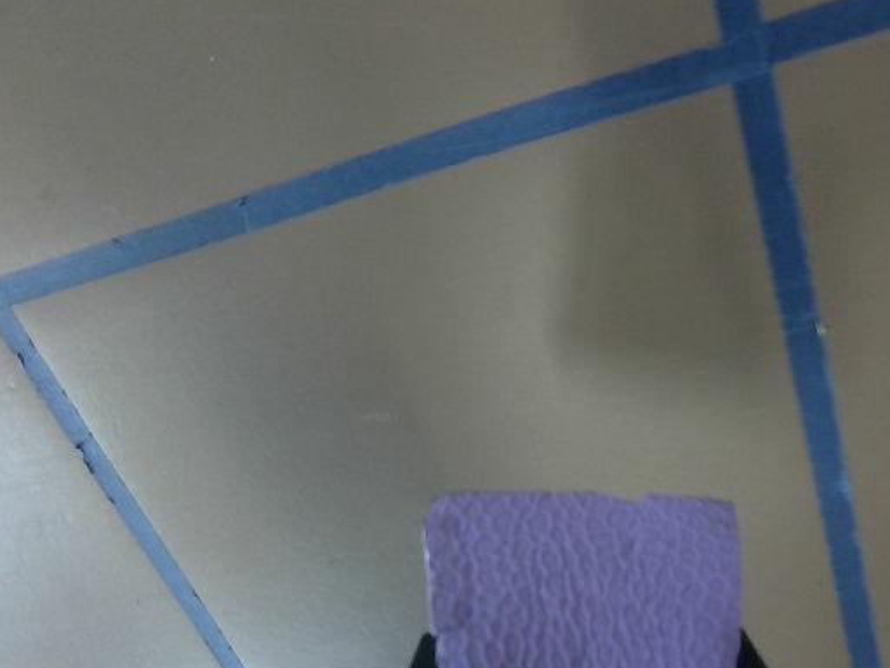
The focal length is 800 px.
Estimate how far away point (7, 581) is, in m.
0.312
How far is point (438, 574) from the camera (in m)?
0.156
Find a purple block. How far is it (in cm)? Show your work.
Position in the image: (586, 607)
Edge pixels: (438, 641), (737, 641)
Size in pixels = 737 - 438 = 299 px
True size ≈ 5.5 cm
Depth = focal length · true size / size in pixels = 800 · 5.5 / 299 = 14.7 cm
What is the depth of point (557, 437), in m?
0.247
